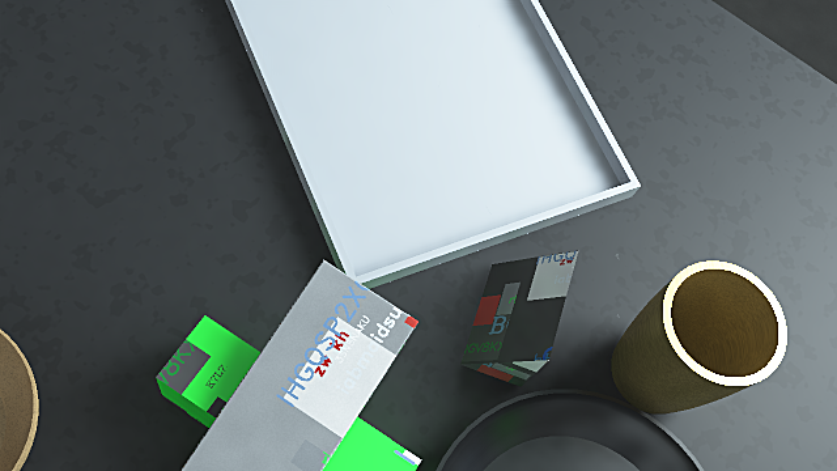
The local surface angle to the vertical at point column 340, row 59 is 90 deg.
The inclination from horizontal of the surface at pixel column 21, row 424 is 44 deg.
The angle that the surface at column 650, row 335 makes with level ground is 89 deg.
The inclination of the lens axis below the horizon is 64 deg.
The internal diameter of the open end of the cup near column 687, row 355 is 54 millimetres.
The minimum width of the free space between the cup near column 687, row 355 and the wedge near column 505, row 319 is 39 millimetres.
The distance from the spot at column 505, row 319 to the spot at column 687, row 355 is 102 millimetres.
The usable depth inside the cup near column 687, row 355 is 82 millimetres.
